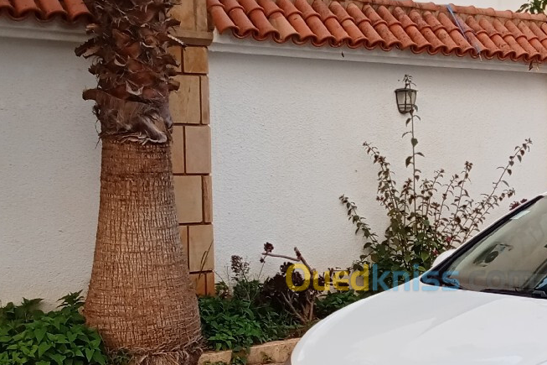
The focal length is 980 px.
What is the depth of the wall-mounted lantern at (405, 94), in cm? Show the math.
Edges: (406, 74), (405, 114)
Real size ≈ 35.9 cm
Size in pixels = sqrt((406 - 405)^2 + (114 - 74)^2) = 40 px
Depth = focal length * real size / size in pixels = 980 * 35.9 / 40 = 879.5 cm
